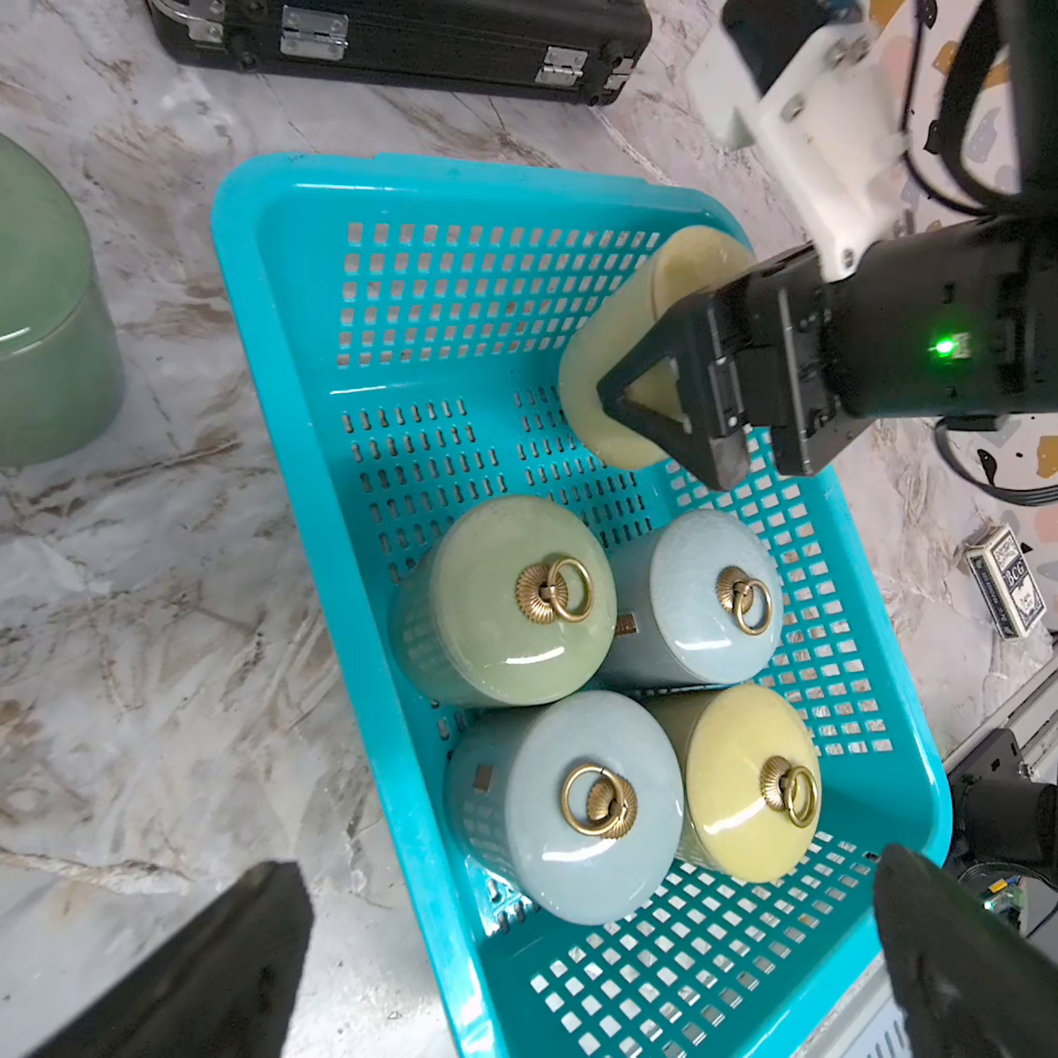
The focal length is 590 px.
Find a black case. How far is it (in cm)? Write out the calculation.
Position in the image: (546, 49)
Endpoints: (169, 52), (643, 52)
Span in the image = 643 - 169 = 474 px
Actual span ≈ 28.5 cm
Distance = focal length * actual span / span in the image = 590 * 28.5 / 474 = 35.5 cm
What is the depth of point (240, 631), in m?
0.259
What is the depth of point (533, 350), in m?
0.348
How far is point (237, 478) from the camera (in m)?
0.271
